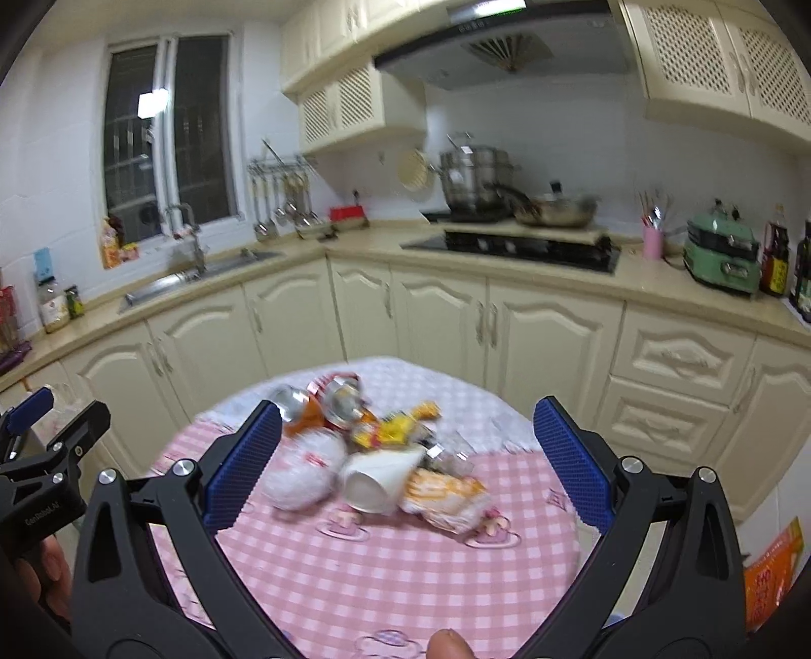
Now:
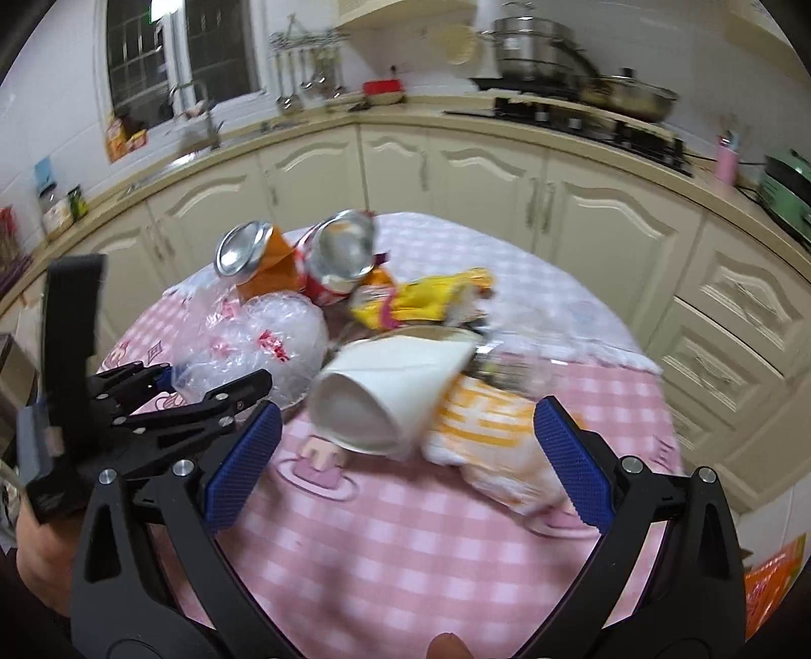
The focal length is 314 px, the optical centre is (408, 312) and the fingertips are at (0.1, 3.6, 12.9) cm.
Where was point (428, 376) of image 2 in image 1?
[400, 469]
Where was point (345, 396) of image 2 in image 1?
[359, 482]
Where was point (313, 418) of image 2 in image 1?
[343, 496]
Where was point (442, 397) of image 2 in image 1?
[408, 480]
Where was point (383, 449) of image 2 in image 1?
[380, 508]
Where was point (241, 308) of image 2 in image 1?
[291, 442]
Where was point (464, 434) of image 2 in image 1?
[420, 496]
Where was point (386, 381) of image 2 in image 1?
[379, 473]
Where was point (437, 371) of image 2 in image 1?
[404, 467]
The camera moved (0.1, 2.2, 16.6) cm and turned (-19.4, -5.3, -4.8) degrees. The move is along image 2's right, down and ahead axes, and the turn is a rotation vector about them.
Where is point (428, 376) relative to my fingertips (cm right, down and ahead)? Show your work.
In image 1: (400, 469)
Lens distortion: too large to triangulate
Depth by eye ~ 15.2 cm
Right of the camera = (x - centre x) * depth / focal length = (428 - 408) * 15.2 / 314 = 1.0 cm
Down from the camera = (y - centre y) * depth / focal length = (376 - 312) * 15.2 / 314 = 3.1 cm
Offset = (right, down, depth) - fingertips = (1.0, 3.1, 15.2) - (0.1, 3.6, 12.9) = (0.9, -0.5, 2.3) cm
Between the fingers? no
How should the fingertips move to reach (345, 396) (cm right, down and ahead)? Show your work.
In image 1: (359, 482)
Lens distortion: too large to triangulate
Depth by eye ~ 14.0 cm
Right of the camera ~ -2.9 cm
Down from the camera ~ 3.9 cm
Offset = (right, down, depth) - fingertips = (-2.9, 3.9, 14.0) - (0.1, 3.6, 12.9) = (-3.0, 0.3, 1.1) cm
Between the fingers? maybe
